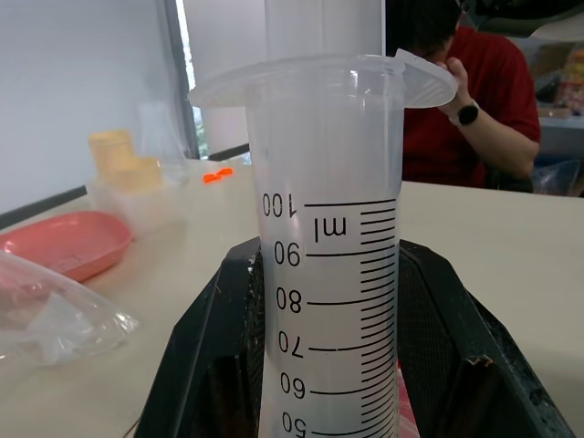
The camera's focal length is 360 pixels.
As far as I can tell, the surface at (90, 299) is 289 mm from the camera.
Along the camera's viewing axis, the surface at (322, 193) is 74 mm out.
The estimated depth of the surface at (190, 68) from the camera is 902 mm.
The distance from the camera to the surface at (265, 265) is 85 mm.
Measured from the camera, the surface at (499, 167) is 894 mm away.
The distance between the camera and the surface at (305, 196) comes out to 75 mm.
